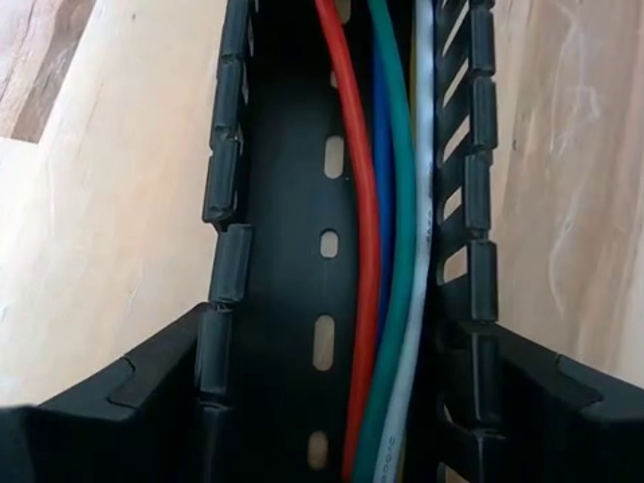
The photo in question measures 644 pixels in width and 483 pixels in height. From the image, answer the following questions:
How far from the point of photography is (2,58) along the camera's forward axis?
0.127 meters

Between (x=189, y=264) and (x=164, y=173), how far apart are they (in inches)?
1.08

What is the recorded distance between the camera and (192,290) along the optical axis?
111mm

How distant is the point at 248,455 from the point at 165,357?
40mm

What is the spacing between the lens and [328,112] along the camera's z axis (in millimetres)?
116

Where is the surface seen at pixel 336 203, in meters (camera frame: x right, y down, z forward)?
(0.003, -0.010, 0.111)

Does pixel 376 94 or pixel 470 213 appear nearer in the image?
pixel 470 213

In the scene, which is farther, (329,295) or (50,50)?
(50,50)

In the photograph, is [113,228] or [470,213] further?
[113,228]

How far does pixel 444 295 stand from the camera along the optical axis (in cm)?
9.2

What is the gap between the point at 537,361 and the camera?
0.243 feet

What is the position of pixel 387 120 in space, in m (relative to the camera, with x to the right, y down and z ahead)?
(0.015, -0.029, 0.107)

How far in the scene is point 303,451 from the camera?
0.322ft

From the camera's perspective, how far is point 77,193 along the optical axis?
117mm

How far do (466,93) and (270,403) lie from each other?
8.1 centimetres

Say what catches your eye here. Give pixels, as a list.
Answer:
- cables [373,270]

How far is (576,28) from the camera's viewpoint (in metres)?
0.132

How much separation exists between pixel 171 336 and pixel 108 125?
0.075 m
